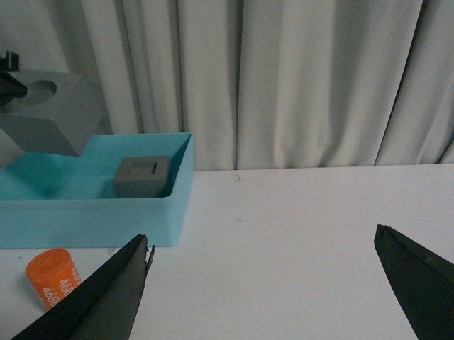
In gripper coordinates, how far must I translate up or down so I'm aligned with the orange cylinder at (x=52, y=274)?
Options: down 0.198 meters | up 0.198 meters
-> down 0.198 meters
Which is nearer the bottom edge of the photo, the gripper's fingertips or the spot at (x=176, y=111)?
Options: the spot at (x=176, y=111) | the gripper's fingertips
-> the gripper's fingertips
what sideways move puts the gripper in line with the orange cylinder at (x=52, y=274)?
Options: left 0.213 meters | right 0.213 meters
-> left 0.213 meters
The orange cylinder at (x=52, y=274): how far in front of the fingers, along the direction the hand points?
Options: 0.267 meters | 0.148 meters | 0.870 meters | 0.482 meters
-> 0.148 meters
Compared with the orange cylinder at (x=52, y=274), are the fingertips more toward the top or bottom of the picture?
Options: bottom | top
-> top
